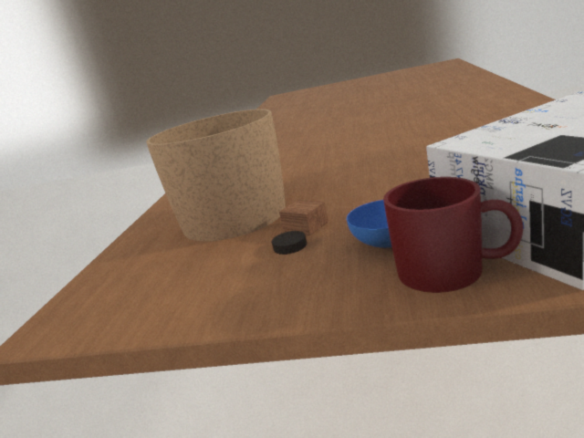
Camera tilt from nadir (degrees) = 69
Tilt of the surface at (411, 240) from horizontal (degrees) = 88
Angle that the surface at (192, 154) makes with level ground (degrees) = 89
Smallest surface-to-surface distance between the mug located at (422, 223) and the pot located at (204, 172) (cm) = 22.8
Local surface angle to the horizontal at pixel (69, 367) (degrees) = 90
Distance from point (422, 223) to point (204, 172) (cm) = 31.6
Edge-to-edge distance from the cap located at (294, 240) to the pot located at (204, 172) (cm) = 6.6
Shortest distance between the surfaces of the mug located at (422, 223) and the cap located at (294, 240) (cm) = 13.3
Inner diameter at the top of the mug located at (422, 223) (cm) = 7.8
